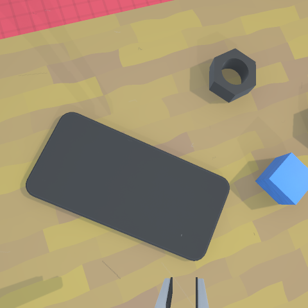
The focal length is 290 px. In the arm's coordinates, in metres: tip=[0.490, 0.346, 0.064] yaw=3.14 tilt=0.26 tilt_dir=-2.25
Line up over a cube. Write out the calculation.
Cube: at (286, 180)
Going straight down, the gripper lands at: (169, 253)
Offset right in the picture ≈ 0.092 m
Offset up in the picture ≈ 0.061 m
Picture right, in the arm's axes = (cos(yaw), sin(yaw)) = (cos(3.14), sin(3.14)) = (-1.000, 0.002)
Picture up, in the arm's axes = (-sin(yaw), cos(yaw)) = (-0.002, -1.000)
Move = offset right * picture right + offset up * picture up = 0.092 * (-1.000, 0.002) + 0.061 * (-0.002, -1.000) = (-0.092, -0.061) m
New position = tip + move = (0.490, 0.346) + (-0.092, -0.061) = (0.398, 0.285) m
Distance to move = sqrt((-0.092)^2 + (-0.061)^2) = 0.110 m
Lined up before the move (within 0.02 m)? 0.110 >= 0.02, so no
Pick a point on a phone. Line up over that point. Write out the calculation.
Phone: at (129, 186)
Going straight down, the gripper lands at: (169, 253)
Offset right in the picture ≈ -0.035 m
Offset up in the picture ≈ 0.055 m
Picture right, in the arm's axes = (cos(yaw), sin(yaw)) = (cos(3.14), sin(3.14)) = (-1.000, 0.002)
Picture up, in the arm's axes = (-sin(yaw), cos(yaw)) = (-0.002, -1.000)
Move = offset right * picture right + offset up * picture up = -0.035 * (-1.000, 0.002) + 0.055 * (-0.002, -1.000) = (0.035, -0.055) m
New position = tip + move = (0.490, 0.346) + (0.035, -0.055) = (0.525, 0.291) m
Distance to move = sqrt(0.035^2 + (-0.055)^2) = 0.065 m
Lined up before the move (within 0.02 m)? 0.065 >= 0.02, so no
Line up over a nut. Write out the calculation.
Nut: at (237, 65)
Going straight down, the gripper lands at: (169, 253)
Offset right in the picture ≈ 0.059 m
Offset up in the picture ≈ 0.168 m
Picture right, in the arm's axes = (cos(yaw), sin(yaw)) = (cos(3.14), sin(3.14)) = (-1.000, 0.002)
Picture up, in the arm's axes = (-sin(yaw), cos(yaw)) = (-0.002, -1.000)
Move = offset right * picture right + offset up * picture up = 0.059 * (-1.000, 0.002) + 0.168 * (-0.002, -1.000) = (-0.059, -0.168) m
New position = tip + move = (0.490, 0.346) + (-0.059, -0.168) = (0.431, 0.178) m
Distance to move = sqrt((-0.059)^2 + (-0.168)^2) = 0.178 m
Lined up before the move (within 0.02 m)? 0.178 >= 0.02, so no
